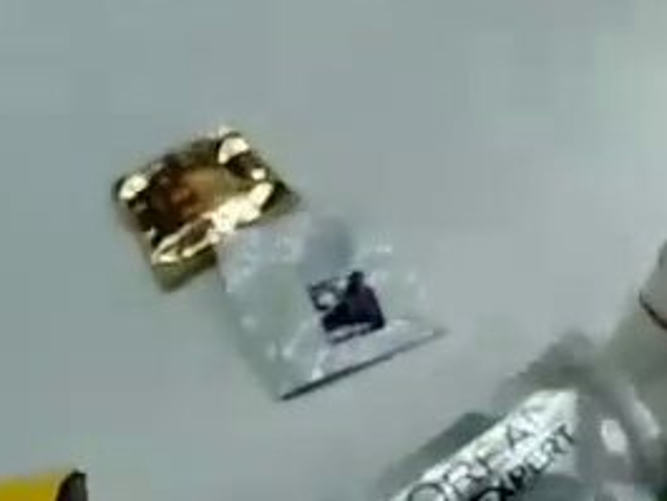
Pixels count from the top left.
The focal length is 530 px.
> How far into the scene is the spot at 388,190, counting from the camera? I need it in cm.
21.1
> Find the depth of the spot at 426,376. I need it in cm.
16.6
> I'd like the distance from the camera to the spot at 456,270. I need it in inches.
7.4
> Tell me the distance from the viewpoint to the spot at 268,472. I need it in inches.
5.9
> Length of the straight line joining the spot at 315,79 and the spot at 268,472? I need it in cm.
18.4
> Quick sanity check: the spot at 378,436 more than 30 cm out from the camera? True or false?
False
